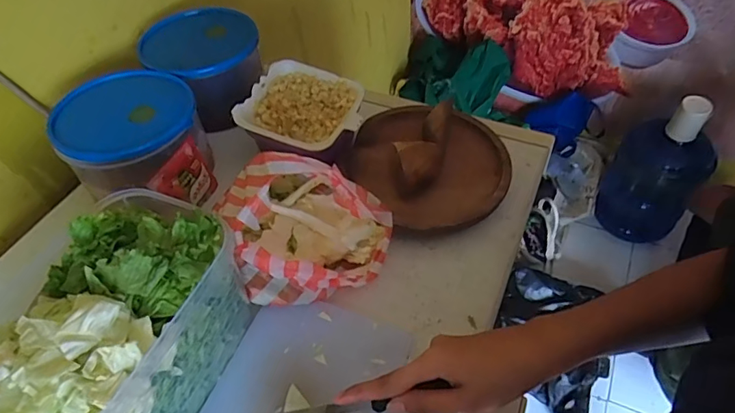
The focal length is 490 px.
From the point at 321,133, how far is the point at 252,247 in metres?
0.181

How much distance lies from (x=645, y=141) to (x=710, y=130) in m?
0.250

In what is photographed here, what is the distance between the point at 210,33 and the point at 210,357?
1.360 feet

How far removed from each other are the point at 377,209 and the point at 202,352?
20.3 cm

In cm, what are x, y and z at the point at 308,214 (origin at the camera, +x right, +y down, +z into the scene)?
(-5.8, 0.8, 48.5)

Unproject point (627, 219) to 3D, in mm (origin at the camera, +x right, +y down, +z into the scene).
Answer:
(853, 41, 1612)

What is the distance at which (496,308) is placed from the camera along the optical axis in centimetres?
47.2

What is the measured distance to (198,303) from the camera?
0.364 metres

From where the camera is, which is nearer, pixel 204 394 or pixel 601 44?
pixel 204 394

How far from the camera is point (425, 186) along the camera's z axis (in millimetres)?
528

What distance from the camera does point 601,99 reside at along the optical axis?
65.96 inches

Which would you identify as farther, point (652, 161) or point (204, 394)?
point (652, 161)

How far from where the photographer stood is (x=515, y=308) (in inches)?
56.33

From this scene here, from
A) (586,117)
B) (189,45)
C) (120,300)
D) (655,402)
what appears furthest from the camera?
(586,117)

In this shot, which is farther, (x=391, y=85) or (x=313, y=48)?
(x=391, y=85)

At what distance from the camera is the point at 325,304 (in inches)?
18.33

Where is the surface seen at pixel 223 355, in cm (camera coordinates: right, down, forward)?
(-12.6, 13.1, 43.1)

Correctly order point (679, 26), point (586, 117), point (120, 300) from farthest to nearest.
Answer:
point (586, 117), point (679, 26), point (120, 300)

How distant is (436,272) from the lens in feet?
1.659

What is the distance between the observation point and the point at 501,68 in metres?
1.610

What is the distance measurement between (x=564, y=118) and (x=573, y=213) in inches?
13.43

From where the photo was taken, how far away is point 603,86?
1646 mm

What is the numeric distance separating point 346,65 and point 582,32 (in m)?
0.756
